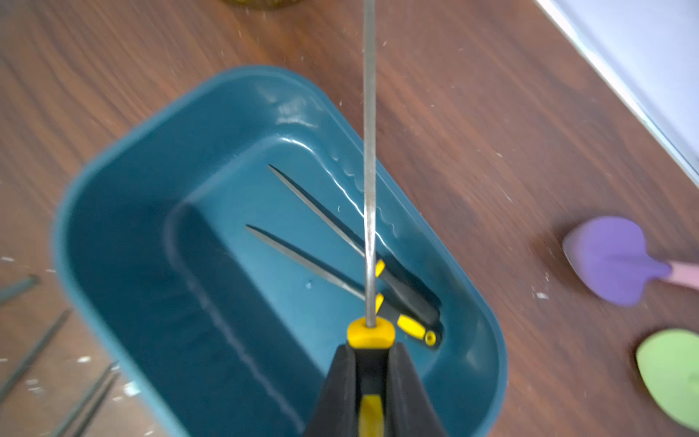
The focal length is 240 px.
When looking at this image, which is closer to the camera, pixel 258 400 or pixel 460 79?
pixel 258 400

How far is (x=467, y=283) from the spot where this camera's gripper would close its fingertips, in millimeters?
86

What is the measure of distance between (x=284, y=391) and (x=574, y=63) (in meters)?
0.420

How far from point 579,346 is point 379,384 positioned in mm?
247

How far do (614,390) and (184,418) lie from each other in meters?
0.339

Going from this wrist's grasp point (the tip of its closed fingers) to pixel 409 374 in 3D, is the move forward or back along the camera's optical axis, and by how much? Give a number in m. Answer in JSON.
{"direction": "back", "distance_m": 0.021}

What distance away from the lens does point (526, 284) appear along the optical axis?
0.734ft

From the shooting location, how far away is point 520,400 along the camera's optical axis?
20.9cm

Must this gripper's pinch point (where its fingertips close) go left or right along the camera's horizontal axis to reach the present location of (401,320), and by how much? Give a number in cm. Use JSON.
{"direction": "right", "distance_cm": 3.3}

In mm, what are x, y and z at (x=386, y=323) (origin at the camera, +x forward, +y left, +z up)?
(93, -12, -37)

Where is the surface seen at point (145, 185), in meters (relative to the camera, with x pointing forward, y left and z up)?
(0.157, 0.134, 0.020)

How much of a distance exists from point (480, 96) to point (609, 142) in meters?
0.150

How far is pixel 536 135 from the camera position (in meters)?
0.250

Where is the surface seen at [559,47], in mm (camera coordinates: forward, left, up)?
(273, -229, 179)

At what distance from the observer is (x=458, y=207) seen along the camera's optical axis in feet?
0.747

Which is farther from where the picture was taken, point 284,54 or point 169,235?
point 284,54

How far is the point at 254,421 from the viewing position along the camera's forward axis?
0.168m

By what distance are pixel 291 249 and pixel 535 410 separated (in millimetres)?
243

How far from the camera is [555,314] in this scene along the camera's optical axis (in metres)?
0.222

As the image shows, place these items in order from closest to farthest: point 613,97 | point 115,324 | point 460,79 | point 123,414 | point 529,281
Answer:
point 115,324
point 123,414
point 529,281
point 460,79
point 613,97

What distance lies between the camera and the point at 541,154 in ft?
0.813

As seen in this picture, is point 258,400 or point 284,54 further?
point 284,54

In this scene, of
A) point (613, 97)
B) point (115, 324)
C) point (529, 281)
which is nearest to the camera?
point (115, 324)

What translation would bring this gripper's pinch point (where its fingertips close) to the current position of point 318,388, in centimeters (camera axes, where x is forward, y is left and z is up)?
(9.3, 3.2, -6.9)

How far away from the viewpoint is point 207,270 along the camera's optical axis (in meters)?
0.192

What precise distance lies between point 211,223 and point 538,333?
294mm

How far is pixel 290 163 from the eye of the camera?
20.9 centimetres
